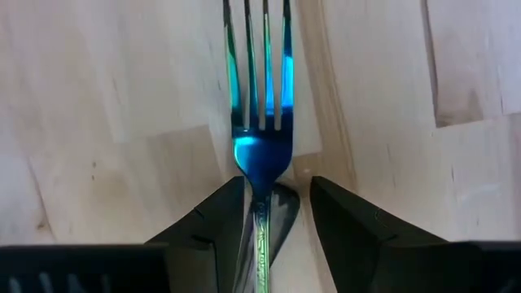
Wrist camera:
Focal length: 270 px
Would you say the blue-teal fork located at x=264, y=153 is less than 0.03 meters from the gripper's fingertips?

Yes

